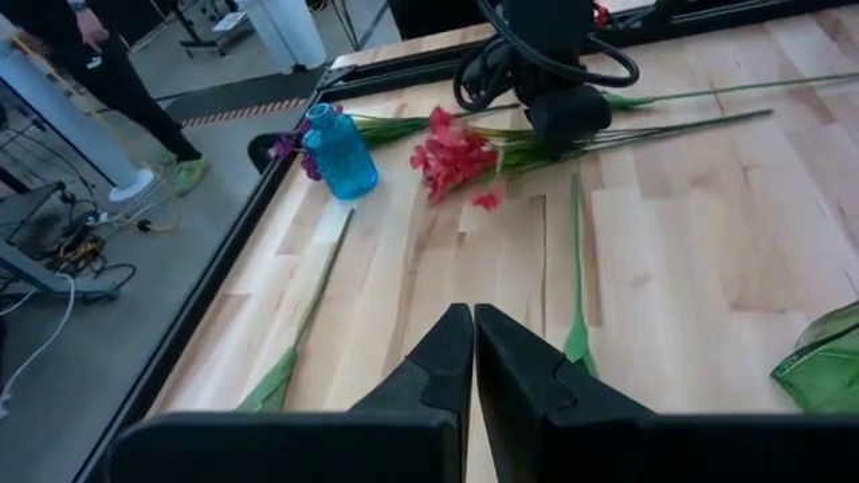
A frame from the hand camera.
Sanity check: how long is the blue vase really?
A. 7.3 cm
B. 11.5 cm
C. 4.7 cm
B.
How wide must the gripper open to fit around the blue vase?
A. 6.2 cm
B. 3.7 cm
A.
Is it the black frame rail or the blue vase that's farther from the camera?
A. the blue vase
B. the black frame rail
B.
How long would a straight line from the black frame rail at <371, 79> to the blue vase at <336, 145> be?
A. 51.3 cm
B. 26.6 cm
C. 13.8 cm
D. 7.2 cm
B.
